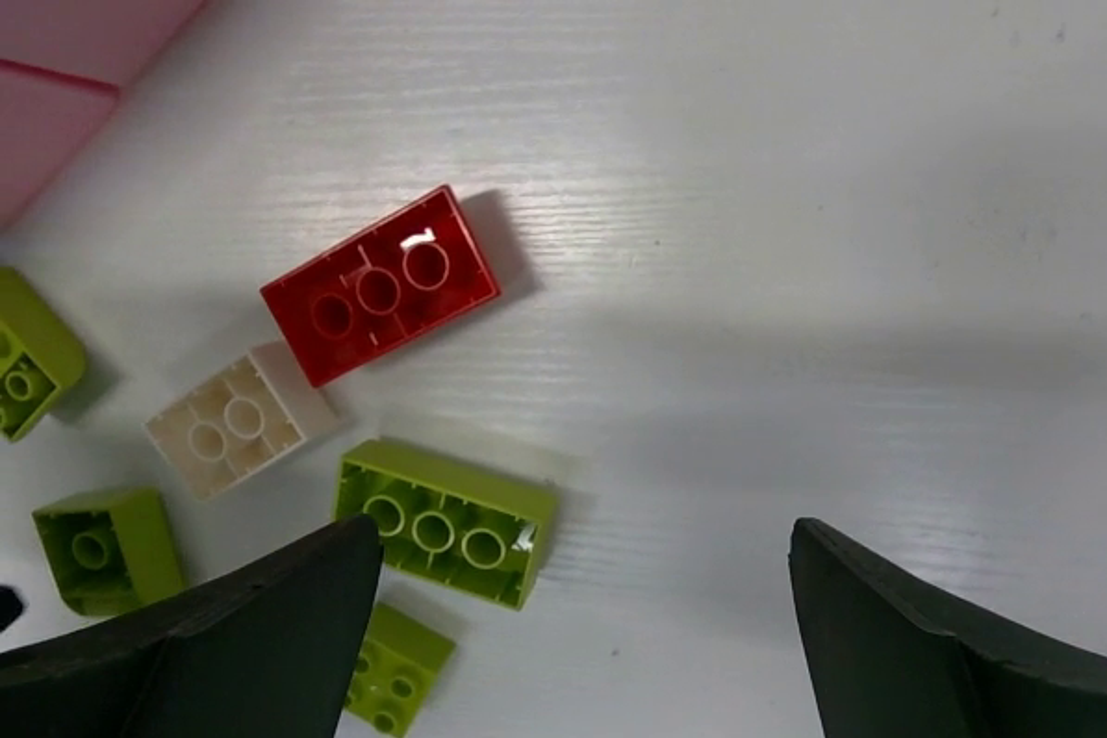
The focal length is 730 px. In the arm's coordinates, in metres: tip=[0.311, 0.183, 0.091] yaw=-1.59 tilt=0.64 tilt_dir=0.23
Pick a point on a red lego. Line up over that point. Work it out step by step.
Red lego: at (414, 269)
Where the gripper would land: (638, 441)
Error right in the image ≈ -0.058 m
Error up in the image ≈ 0.051 m
Image right, in the arm's axes = (cos(yaw), sin(yaw)) = (cos(-1.59), sin(-1.59)) = (-0.019, -1.000)
Image up, in the arm's axes = (-sin(yaw), cos(yaw)) = (1.000, -0.019)
Move = error right × image right + error up × image up = -0.058 × (-0.019, -1.000) + 0.051 × (1.000, -0.019) = (0.052, 0.057) m
Target = tip + move = (0.311, 0.183) + (0.052, 0.057) = (0.363, 0.240) m
Length of the move = √(0.052² + 0.057²) = 0.077 m
Lined up already (within 0.02 m)? 0.077 ≥ 0.02, so no
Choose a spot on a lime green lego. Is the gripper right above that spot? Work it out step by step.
Lime green lego: at (464, 527)
Where the gripper would land: (638, 441)
Error right in the image ≈ -0.050 m
Error up in the image ≈ -0.024 m
Image right, in the arm's axes = (cos(yaw), sin(yaw)) = (cos(-1.59), sin(-1.59)) = (-0.019, -1.000)
Image up, in the arm's axes = (-sin(yaw), cos(yaw)) = (1.000, -0.019)
Move = error right × image right + error up × image up = -0.050 × (-0.019, -1.000) + (-0.024) × (1.000, -0.019) = (-0.023, 0.050) m
Target = tip + move = (0.311, 0.183) + (-0.023, 0.050) = (0.288, 0.233) m
Length of the move = √((-0.023)² + 0.050²) = 0.055 m
Lined up (within 0.02 m)? 0.055 ≥ 0.02, so no
